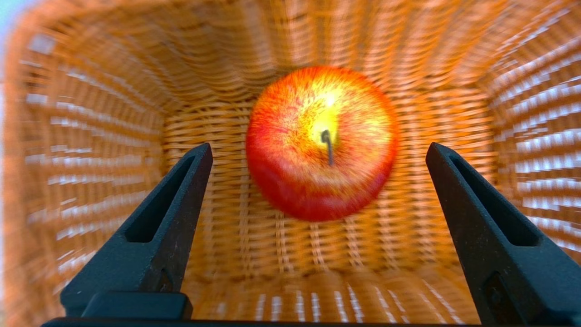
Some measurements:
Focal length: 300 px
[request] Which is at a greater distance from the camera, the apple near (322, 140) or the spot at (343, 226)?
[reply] the spot at (343, 226)
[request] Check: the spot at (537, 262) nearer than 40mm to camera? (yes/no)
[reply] no
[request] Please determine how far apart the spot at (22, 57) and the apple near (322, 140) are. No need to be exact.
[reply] 138mm
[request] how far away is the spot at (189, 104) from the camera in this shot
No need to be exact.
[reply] 204mm
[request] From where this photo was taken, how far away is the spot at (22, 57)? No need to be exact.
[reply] 129mm
